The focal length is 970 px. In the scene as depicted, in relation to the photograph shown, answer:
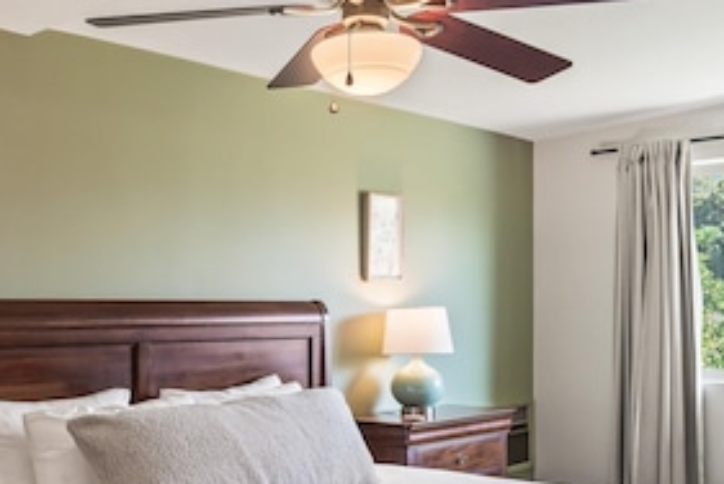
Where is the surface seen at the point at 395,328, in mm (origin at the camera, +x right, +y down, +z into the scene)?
(160, 425, 4711)

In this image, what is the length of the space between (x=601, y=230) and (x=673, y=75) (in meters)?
1.34

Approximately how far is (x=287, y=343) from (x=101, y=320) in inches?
39.3

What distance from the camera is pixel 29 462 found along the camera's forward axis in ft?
9.74

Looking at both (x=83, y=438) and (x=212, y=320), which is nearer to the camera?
(x=83, y=438)

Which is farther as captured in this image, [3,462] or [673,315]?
[673,315]

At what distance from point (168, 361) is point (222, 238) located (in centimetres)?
68

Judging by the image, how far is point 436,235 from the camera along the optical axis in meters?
5.37

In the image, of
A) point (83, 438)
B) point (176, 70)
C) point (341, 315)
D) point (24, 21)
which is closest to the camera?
point (83, 438)

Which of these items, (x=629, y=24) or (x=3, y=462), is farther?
(x=629, y=24)

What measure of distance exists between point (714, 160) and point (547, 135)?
1.02m

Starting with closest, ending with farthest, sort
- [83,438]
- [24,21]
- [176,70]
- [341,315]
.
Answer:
[83,438] < [24,21] < [176,70] < [341,315]

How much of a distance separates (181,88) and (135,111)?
0.27 meters

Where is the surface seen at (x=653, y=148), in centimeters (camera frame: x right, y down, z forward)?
(161, -52, 544)

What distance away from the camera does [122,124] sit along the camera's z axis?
380cm

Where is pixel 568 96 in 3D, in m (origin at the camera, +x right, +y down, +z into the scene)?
(1.04, -0.73, 4.96)

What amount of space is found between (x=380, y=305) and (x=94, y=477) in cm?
242

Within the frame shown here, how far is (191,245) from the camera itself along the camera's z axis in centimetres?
402

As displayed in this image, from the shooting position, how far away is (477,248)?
5659mm

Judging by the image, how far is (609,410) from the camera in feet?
18.7

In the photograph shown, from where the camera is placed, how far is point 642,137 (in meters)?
5.58

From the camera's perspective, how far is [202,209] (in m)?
4.08

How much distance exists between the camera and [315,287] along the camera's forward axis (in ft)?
15.1
